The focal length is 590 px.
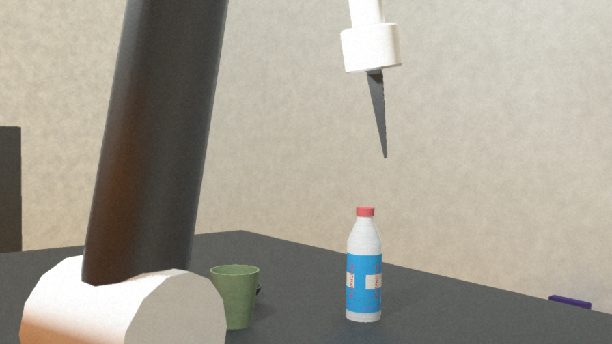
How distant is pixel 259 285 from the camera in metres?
1.09

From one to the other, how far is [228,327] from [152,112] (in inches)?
21.34

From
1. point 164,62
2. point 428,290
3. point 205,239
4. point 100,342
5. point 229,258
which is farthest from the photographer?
point 205,239

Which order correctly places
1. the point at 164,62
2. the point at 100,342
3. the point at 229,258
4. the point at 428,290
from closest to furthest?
the point at 100,342 < the point at 164,62 < the point at 428,290 < the point at 229,258

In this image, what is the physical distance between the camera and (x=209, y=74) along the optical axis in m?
0.48

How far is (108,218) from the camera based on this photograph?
442 mm

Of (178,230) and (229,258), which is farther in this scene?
(229,258)

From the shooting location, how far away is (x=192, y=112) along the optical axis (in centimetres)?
46.3

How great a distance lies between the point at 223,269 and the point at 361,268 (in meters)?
0.23

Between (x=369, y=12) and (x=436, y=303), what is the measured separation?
555 mm

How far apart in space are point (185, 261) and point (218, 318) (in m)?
0.05

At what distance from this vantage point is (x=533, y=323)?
38.01 inches

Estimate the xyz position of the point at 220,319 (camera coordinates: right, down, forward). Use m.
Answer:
(-0.069, 0.120, 0.476)

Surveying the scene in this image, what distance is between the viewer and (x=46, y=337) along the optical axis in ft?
1.44

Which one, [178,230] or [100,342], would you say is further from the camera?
[178,230]

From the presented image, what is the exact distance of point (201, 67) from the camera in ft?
1.54

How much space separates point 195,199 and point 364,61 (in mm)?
404

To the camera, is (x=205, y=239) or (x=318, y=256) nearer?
(x=318, y=256)

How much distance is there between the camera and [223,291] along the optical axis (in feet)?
2.96

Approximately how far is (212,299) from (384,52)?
0.46m

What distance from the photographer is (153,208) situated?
0.44m

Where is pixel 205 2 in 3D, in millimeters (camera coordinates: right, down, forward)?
(-81, -136, 472)

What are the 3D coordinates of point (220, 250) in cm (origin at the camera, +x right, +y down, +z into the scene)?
(-22.7, 20.9, 156.0)
